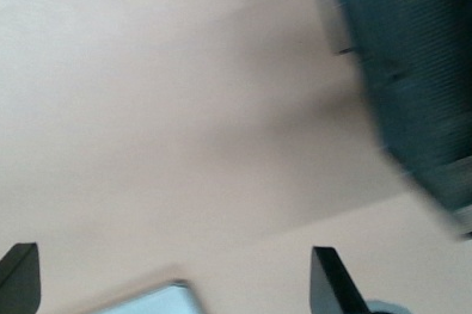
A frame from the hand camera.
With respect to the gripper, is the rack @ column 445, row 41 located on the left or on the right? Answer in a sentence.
Relative to the gripper, the rack @ column 445, row 41 is on the right.
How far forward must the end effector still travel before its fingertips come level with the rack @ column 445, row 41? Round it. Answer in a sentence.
The remaining forward travel before the fingers are even with the rack @ column 445, row 41 is 13 centimeters.
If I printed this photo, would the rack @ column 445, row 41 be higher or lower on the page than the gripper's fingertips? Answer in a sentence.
In the photo, the rack @ column 445, row 41 appears higher than the gripper's fingertips.
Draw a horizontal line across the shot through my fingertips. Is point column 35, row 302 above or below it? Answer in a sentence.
In the shot, point column 35, row 302 is below the fingertips.
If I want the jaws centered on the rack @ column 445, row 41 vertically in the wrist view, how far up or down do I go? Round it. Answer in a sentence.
The up/down move of the end effector in its own frame that lines it up with the rack @ column 445, row 41 is 8 centimeters up.
